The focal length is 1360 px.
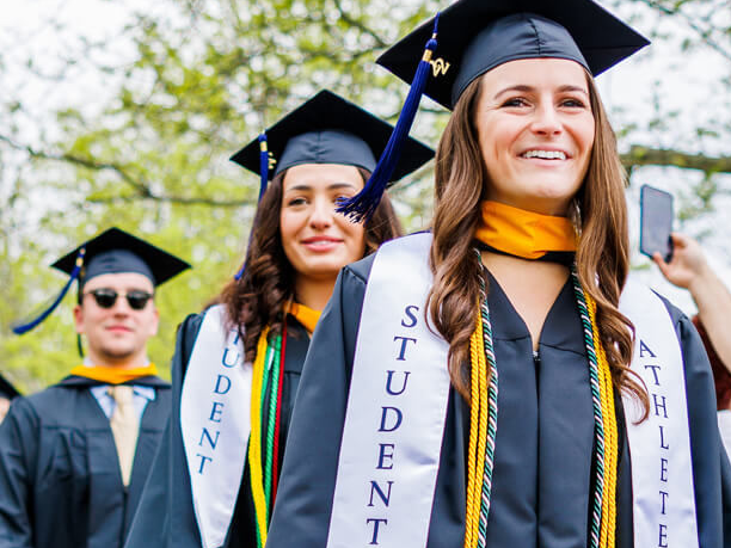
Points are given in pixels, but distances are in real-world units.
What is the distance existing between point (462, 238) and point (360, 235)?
1.47m

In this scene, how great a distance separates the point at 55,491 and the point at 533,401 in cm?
341

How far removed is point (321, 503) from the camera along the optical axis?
8.27 feet

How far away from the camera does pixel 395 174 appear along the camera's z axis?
13.3 feet

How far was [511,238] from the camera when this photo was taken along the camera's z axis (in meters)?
2.87

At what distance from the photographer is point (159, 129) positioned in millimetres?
8419

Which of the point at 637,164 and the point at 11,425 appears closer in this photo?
the point at 11,425

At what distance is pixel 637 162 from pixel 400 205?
1.66 m

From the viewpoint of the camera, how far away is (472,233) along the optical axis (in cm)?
285

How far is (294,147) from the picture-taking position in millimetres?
4585

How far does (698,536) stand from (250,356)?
1.73 metres

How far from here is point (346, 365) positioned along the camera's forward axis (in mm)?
2715

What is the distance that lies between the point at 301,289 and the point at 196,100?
4.39 m

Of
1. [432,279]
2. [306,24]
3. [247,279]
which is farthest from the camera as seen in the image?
[306,24]

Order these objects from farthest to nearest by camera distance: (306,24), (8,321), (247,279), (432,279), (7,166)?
1. (8,321)
2. (7,166)
3. (306,24)
4. (247,279)
5. (432,279)

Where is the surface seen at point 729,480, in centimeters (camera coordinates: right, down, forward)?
(79, 45, 289)

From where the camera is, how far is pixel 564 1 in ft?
10.1

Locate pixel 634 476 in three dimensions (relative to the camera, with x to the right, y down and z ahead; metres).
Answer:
(0.52, 0.39, 2.60)

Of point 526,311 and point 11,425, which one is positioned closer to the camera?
point 526,311

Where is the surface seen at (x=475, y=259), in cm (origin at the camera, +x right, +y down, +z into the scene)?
(23, -3, 281)

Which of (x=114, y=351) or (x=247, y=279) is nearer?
(x=247, y=279)

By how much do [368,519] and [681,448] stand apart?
69 centimetres

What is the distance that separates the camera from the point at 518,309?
110 inches
